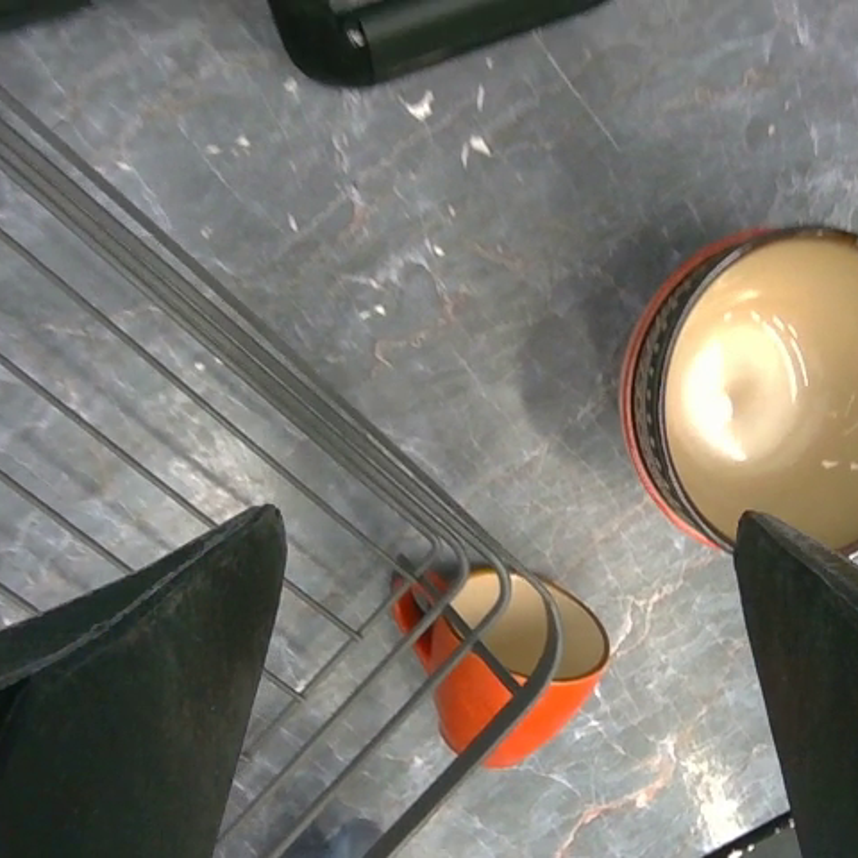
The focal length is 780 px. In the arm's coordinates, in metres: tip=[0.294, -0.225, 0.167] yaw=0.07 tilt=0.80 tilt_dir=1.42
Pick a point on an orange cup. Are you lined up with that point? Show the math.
Orange cup: pixel (469, 692)
Where the gripper would land if lowered straight down: (427, 436)
Error right in the picture ≈ 0.006 m
Error up in the picture ≈ -0.083 m
Picture right, in the arm's axes = (cos(yaw), sin(yaw)) = (cos(0.07), sin(0.07)) = (0.998, 0.070)
Picture up, in the arm's axes = (-sin(yaw), cos(yaw)) = (-0.070, 0.998)
Move = error right × picture right + error up × picture up = 0.006 × (0.998, 0.070) + (-0.083) × (-0.070, 0.998) = (0.012, -0.082) m
New position = tip + move = (0.294, -0.225) + (0.012, -0.082) = (0.306, -0.307) m
Distance to move = √(0.012² + (-0.082)²) = 0.083 m
Lined up (within 0.02 m)? 0.083 ≥ 0.02, so no
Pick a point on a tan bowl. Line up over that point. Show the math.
Tan bowl: pixel (790, 365)
Where the gripper would land if lowered straight down: (427, 436)
Error right in the picture ≈ 0.137 m
Error up in the picture ≈ 0.027 m
Picture right, in the arm's axes = (cos(yaw), sin(yaw)) = (cos(0.07), sin(0.07)) = (0.998, 0.070)
Picture up, in the arm's axes = (-sin(yaw), cos(yaw)) = (-0.070, 0.998)
Move = error right × picture right + error up × picture up = 0.137 × (0.998, 0.070) + 0.027 × (-0.070, 0.998) = (0.135, 0.037) m
New position = tip + move = (0.294, -0.225) + (0.135, 0.037) = (0.429, -0.188) m
Distance to move = √(0.135² + 0.037²) = 0.140 m
Lined up to begin with (within 0.02 m)? 0.140 ≥ 0.02, so no
